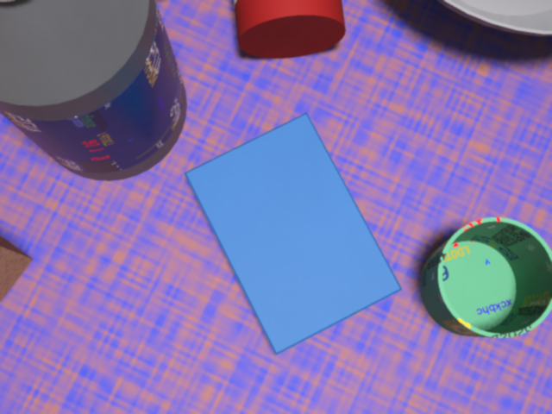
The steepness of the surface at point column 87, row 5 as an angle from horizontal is 56°.
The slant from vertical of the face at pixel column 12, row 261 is 0°.
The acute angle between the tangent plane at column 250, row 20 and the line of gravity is 42°.
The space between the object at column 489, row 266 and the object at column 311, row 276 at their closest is 0.9 centimetres.
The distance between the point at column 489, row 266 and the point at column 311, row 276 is 7.3 centimetres.
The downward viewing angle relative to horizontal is 80°.
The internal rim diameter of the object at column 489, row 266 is 4.0 centimetres.
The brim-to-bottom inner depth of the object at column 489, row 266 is 4.1 centimetres.
